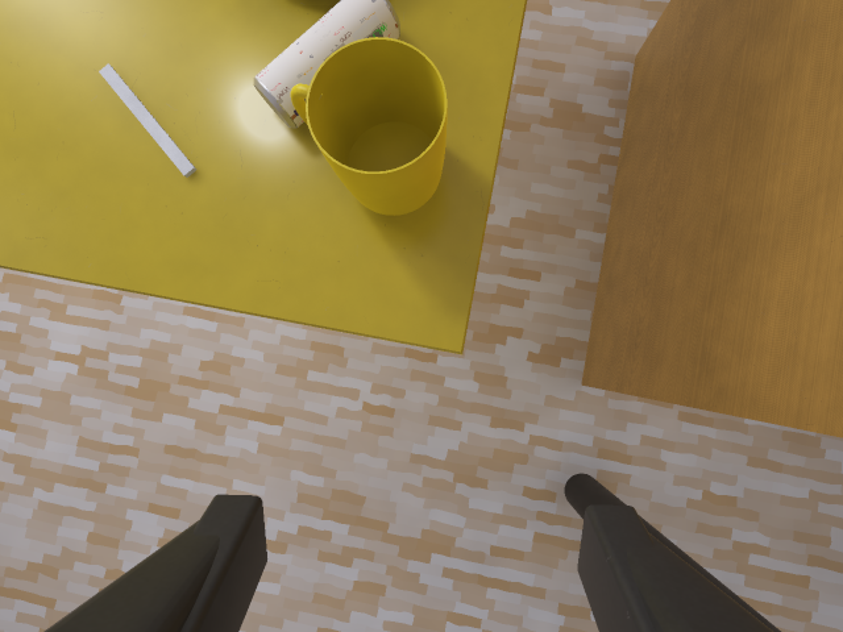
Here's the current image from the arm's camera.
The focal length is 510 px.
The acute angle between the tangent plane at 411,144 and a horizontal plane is 0 deg.
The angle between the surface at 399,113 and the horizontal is 85 deg.
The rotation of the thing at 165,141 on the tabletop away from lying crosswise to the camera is 50 deg.
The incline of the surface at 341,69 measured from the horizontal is 90 deg.
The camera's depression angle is 85 deg.
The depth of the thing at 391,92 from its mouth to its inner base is 4.6 inches.
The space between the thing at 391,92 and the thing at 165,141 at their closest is 4.9 inches.
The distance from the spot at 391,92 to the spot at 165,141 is 8.8 inches.
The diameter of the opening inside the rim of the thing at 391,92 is 3.8 inches.
